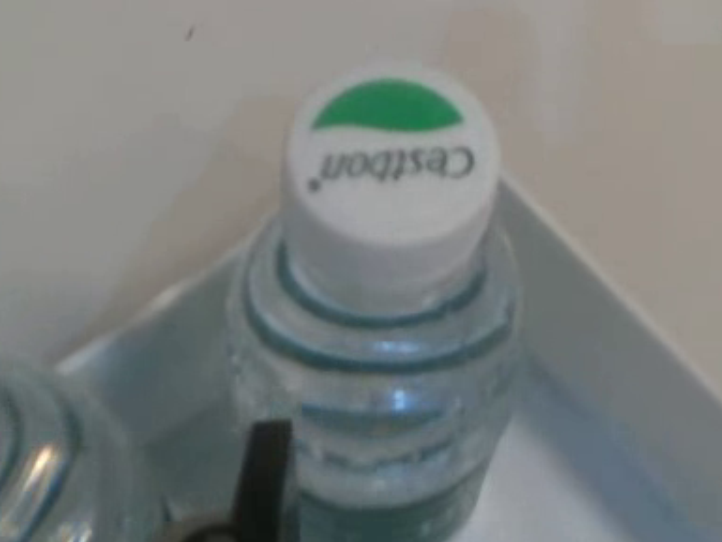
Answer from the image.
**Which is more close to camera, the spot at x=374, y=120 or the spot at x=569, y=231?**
The spot at x=374, y=120.

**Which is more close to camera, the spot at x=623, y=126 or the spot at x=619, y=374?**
The spot at x=619, y=374.

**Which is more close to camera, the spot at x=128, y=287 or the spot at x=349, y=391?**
The spot at x=349, y=391.

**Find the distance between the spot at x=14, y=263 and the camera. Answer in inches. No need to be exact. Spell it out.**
Fifteen inches.

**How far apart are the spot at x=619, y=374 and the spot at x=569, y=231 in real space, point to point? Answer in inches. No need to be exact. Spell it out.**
Three inches.

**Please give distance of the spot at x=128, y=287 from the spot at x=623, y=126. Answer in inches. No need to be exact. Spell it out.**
Seven inches.

